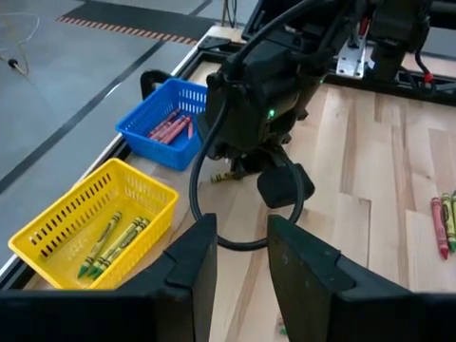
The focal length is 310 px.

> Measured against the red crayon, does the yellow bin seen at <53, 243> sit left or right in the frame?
left
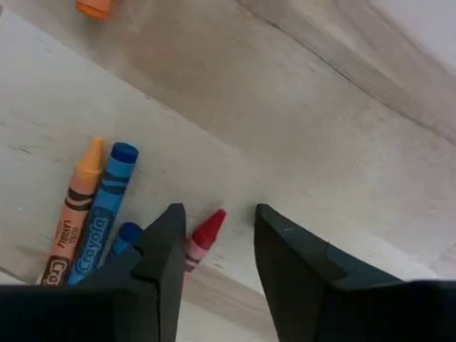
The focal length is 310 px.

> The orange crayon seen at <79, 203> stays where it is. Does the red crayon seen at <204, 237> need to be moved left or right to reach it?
left
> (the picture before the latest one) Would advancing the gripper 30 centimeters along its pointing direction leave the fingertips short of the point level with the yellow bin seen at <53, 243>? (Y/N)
N
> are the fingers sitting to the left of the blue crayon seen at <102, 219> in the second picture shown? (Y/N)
N
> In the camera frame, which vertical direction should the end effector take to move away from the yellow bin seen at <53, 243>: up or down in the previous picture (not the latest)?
up
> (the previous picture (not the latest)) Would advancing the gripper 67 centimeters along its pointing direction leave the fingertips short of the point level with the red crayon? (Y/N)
N
